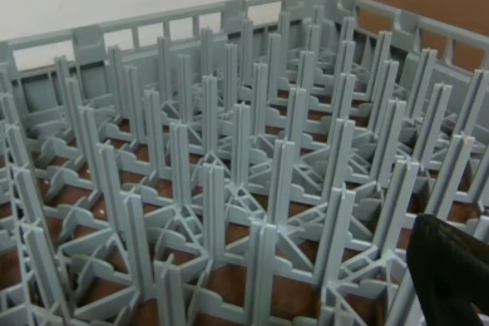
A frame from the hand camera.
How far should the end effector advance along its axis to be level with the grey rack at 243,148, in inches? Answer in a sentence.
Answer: The gripper's remaining advance to be level with the grey rack at 243,148 is 8.3 inches.
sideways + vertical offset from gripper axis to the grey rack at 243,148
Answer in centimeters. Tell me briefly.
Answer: Shift 3.2 centimeters right and 9.7 centimeters down.
